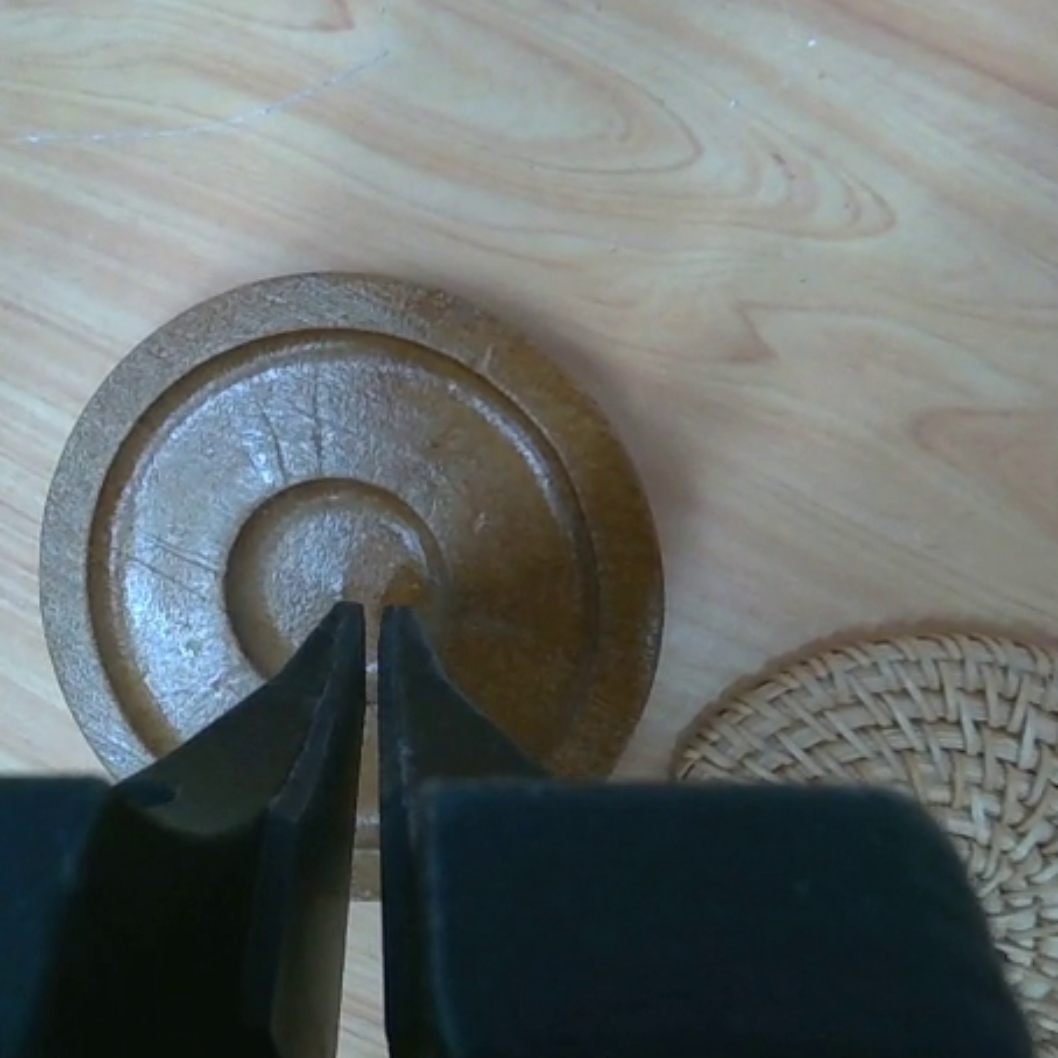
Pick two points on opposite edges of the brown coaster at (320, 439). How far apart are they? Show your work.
Physical size ≈ 10.7 cm
Edges: (45, 525), (653, 525)
Size in the image = 653 − 45 = 608 px
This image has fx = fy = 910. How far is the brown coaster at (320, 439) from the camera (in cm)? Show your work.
Distance from the camera = focal length × physical size ÷ size in the image = 910 × 10.7 ÷ 608 = 16.0 cm
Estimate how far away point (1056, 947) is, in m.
0.15
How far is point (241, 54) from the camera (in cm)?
15.6
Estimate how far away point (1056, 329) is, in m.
0.14
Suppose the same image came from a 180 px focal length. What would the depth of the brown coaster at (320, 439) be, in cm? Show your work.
Distance from the camera = focal length × physical size ÷ size in the image = 180 × 10.7 ÷ 608 = 3.2 cm
